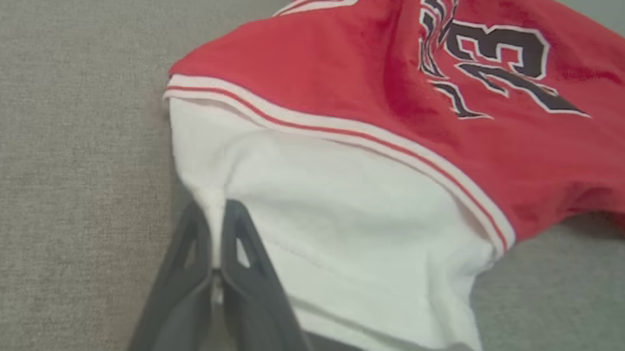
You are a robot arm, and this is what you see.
the spot at pixel 26,118 distance to camera	15.8 cm
depth of the spot at pixel 485,152	21.3 cm
the spot at pixel 74,167 → the spot at pixel 63,124 length	2.6 cm
farther one between the spot at pixel 578,289 and the spot at pixel 63,124	The spot at pixel 578,289
sensor-to-spot at pixel 74,167 distance	14.9 cm
line length the spot at pixel 378,160 to the spot at pixel 26,118	14.3 cm
the spot at pixel 378,276 to the spot at pixel 485,152 straight line	9.6 cm
the spot at pixel 378,276 distance from lens	14.9 cm
